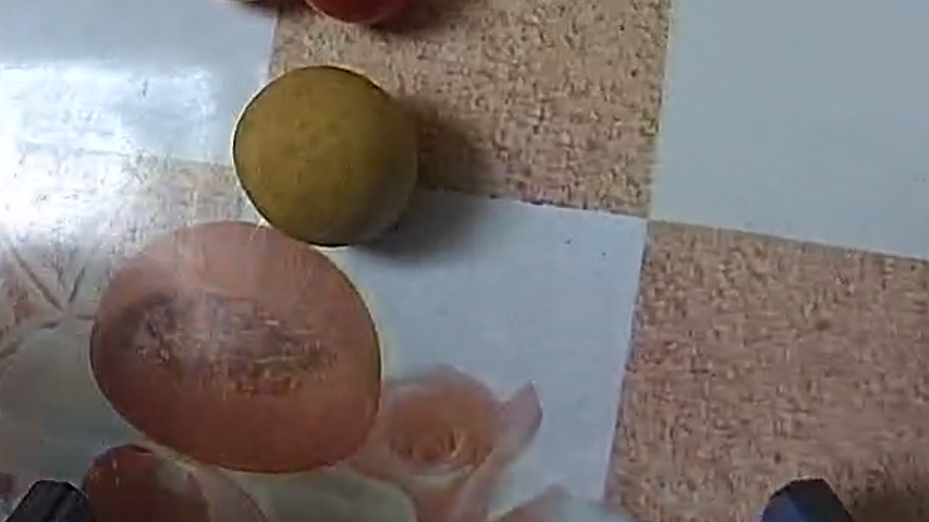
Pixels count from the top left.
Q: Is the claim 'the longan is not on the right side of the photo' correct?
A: Yes.
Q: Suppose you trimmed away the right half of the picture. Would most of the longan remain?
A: Yes.
